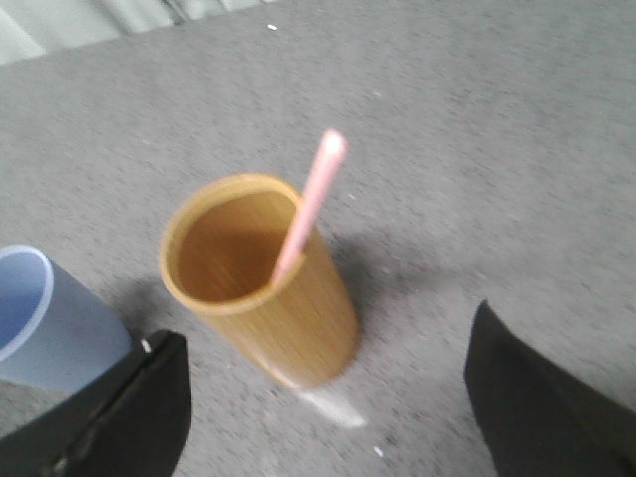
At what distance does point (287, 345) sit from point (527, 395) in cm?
19.5

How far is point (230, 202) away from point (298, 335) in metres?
0.084

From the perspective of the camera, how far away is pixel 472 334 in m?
0.110

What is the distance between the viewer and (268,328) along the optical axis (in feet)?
0.817

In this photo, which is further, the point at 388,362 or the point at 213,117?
the point at 213,117

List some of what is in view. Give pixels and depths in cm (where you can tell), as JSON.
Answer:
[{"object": "tan bamboo holder", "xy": [264, 283]}, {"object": "pale pink chopstick", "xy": [307, 205], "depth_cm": 19.7}]

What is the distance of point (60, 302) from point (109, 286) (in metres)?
0.128

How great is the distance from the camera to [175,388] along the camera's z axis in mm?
106

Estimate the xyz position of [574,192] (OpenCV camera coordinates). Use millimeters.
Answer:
(188, -25, 357)

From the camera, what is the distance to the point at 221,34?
59.3cm

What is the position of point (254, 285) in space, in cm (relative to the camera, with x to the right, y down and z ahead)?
(-4.1, 4.0, 33.2)

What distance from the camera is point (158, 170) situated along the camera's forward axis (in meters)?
0.493

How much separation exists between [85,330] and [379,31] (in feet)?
1.311

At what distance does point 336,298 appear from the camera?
285 millimetres

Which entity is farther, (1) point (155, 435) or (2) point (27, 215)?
(2) point (27, 215)

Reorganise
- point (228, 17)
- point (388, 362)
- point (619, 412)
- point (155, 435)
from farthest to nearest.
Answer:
point (228, 17)
point (388, 362)
point (155, 435)
point (619, 412)

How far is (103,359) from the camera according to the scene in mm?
347

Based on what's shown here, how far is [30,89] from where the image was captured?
640 millimetres
